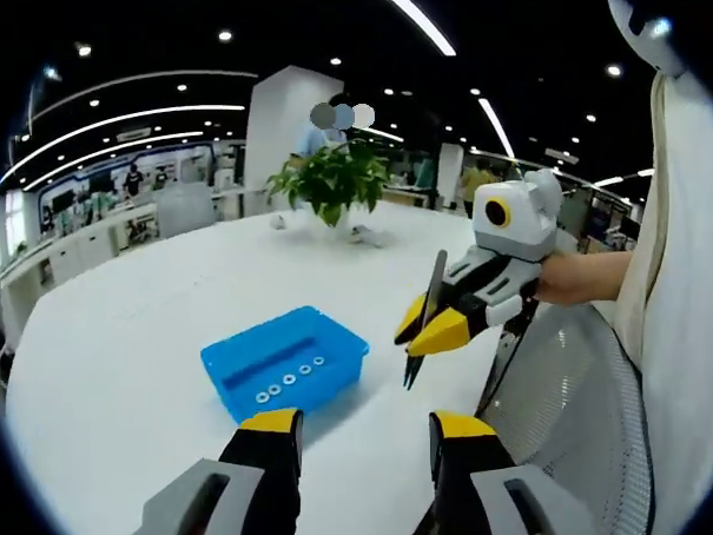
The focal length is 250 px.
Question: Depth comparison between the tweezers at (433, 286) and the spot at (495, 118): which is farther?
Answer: I think the spot at (495, 118).

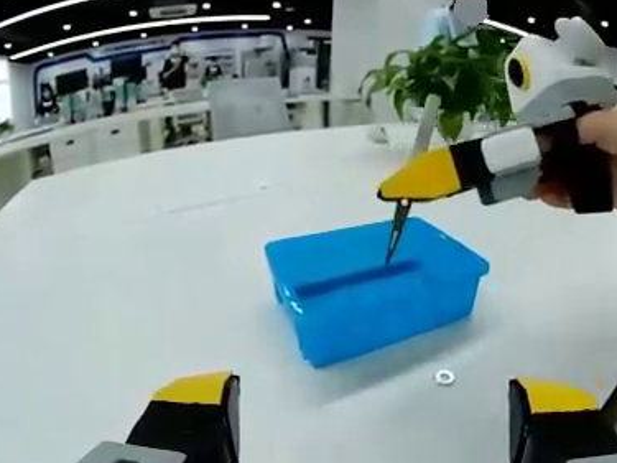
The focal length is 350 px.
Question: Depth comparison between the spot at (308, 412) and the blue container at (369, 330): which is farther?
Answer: I think the blue container at (369, 330).

